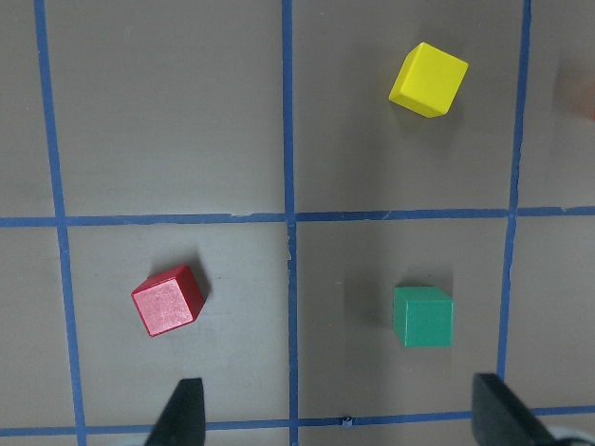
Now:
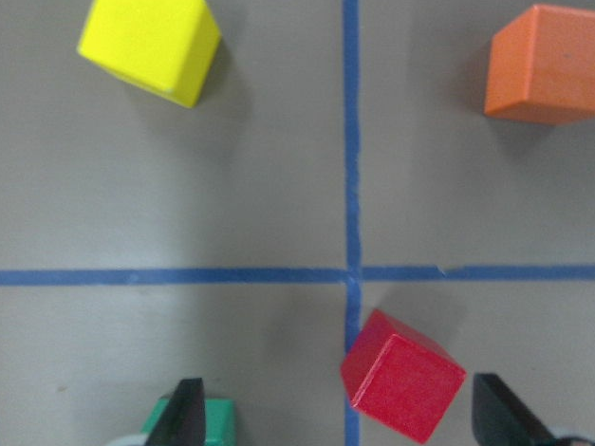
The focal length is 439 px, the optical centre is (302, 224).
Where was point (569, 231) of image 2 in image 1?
out of view
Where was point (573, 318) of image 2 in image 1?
out of view
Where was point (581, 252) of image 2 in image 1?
out of view
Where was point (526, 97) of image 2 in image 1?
out of view
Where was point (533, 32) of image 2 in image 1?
out of view
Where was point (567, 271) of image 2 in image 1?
out of view
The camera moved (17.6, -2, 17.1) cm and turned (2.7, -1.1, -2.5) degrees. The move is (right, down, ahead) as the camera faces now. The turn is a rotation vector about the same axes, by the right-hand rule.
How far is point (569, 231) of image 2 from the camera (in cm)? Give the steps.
Same point in image 1: out of view, so can't triangulate
Depth by eye: about 30.6 cm
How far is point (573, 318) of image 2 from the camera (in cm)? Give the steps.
Same point in image 1: out of view, so can't triangulate
Depth by eye: about 31.4 cm
